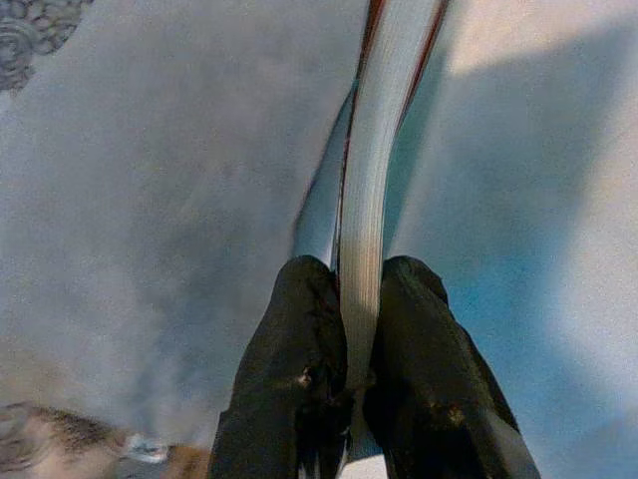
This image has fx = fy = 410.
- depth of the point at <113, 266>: 23.3 centimeters
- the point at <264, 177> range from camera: 26.1 centimeters
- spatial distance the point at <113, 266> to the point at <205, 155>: 8.6 centimeters
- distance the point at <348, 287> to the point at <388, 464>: 2.9 centimeters
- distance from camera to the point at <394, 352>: 6.6 centimeters
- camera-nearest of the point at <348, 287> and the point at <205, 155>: the point at <348, 287>
